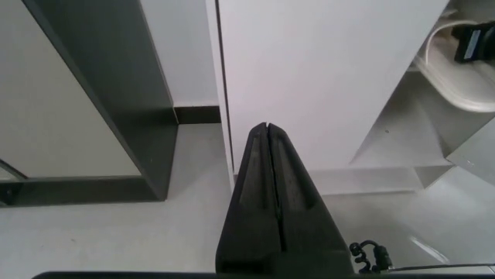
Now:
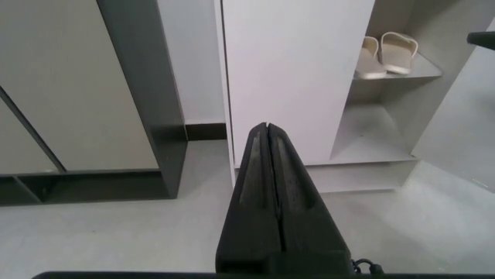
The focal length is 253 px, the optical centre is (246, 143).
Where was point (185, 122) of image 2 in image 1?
[174, 105]
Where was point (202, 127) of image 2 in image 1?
[194, 109]
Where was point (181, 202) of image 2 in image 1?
[172, 203]
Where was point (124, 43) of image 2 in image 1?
[67, 26]
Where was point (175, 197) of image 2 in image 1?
[165, 197]
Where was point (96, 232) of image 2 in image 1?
[75, 240]
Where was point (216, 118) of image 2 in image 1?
[211, 101]
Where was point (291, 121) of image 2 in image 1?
[309, 128]
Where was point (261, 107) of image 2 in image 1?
[271, 113]
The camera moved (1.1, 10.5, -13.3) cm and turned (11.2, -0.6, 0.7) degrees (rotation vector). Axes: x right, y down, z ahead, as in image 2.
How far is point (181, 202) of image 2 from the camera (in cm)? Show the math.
Match in image 1: (172, 203)
Lens distortion: small
Without the rotation = (172, 203) rotated by (-11.2, 0.6, -0.7) degrees = (171, 259)
Parallax in y = 259 - 202 = 57 px
Pixels from centre = 259 - 143 = 116 px
Depth = (focal length × move down - pixels from centre × move ahead) / parallax = (253 × 10.5 - 116 × (-13.3)) / 57 = (2656.5 - (-1542.8)) / 57 = 4199.3 / 57 = 73.7 cm
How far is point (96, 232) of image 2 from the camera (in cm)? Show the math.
Match in image 1: (75, 240)
Lens distortion: small
Without the rotation = (75, 240) rotated by (-11.2, 0.6, -0.7) degrees = (63, 304)
Parallax in y = 304 - 232 = 72 px
Pixels from centre = 304 - 143 = 161 px
Depth = (focal length × move down - pixels from centre × move ahead) / parallax = (253 × 10.5 - 161 × (-13.3)) / 72 = (2656.5 - (-2141.3)) / 72 = 4797.8 / 72 = 66.6 cm
